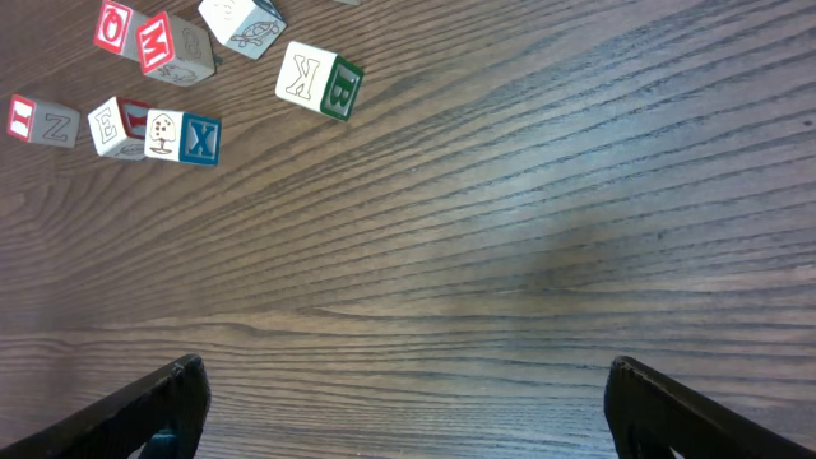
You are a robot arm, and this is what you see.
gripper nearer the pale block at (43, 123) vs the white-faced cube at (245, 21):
The white-faced cube
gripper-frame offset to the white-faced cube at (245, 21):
Left by 8.9 cm, up by 8.1 cm, forward by 18.1 cm
